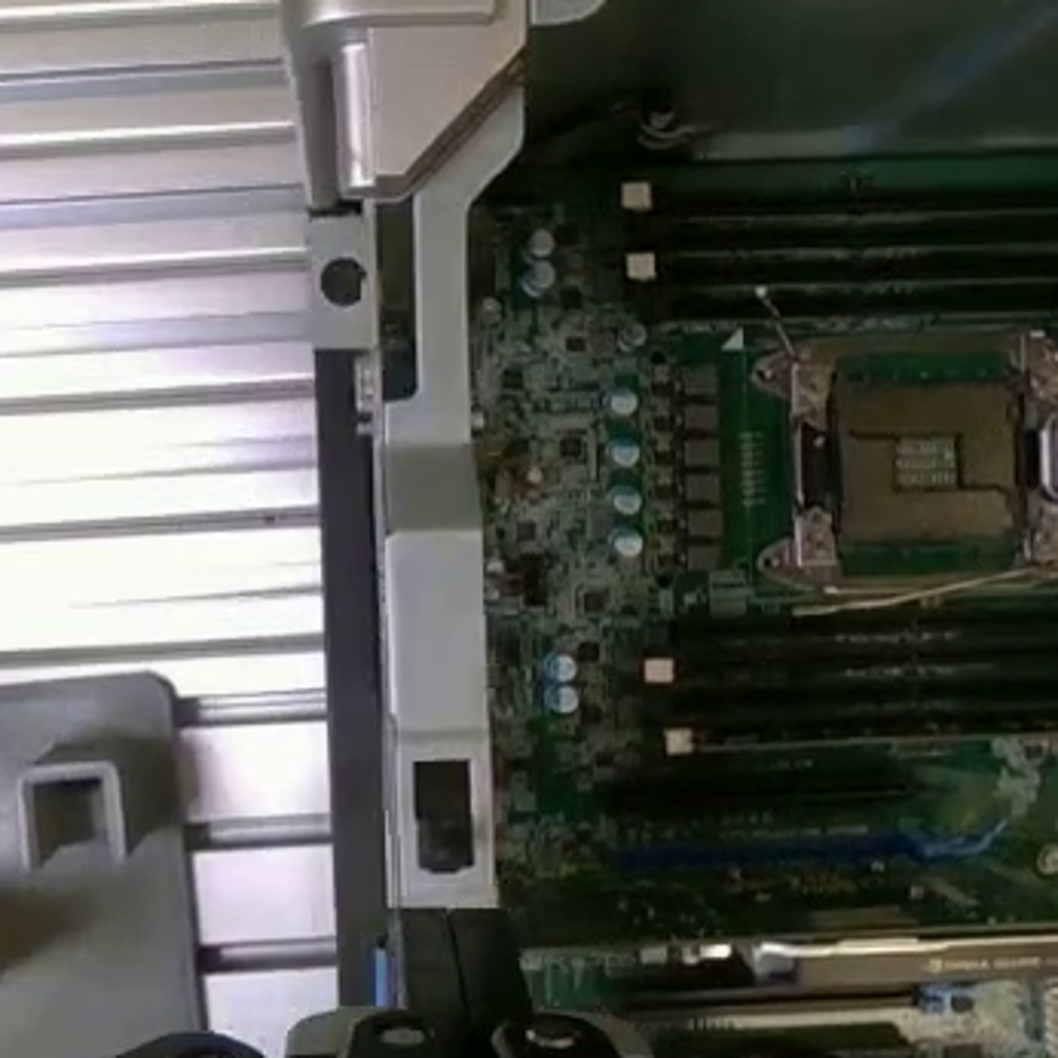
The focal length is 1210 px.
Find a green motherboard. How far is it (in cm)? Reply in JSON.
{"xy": [915, 551], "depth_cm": 35.7}
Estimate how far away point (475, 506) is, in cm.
21.2
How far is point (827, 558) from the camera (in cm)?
35.5
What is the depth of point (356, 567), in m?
0.359
